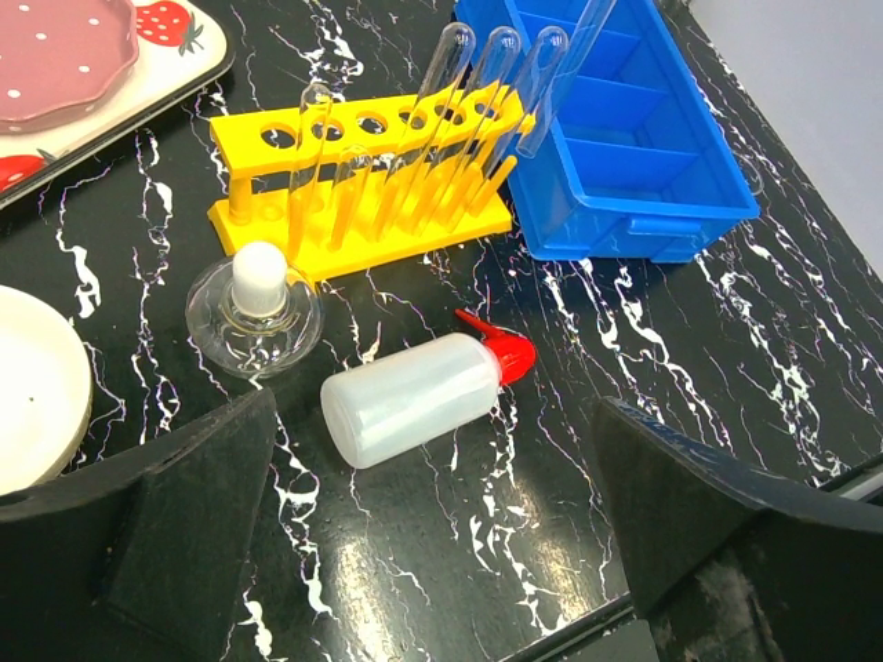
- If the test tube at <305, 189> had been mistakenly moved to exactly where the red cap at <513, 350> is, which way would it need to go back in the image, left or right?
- Left
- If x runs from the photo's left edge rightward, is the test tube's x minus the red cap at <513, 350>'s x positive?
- No
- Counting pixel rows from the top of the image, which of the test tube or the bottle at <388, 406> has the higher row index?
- The bottle
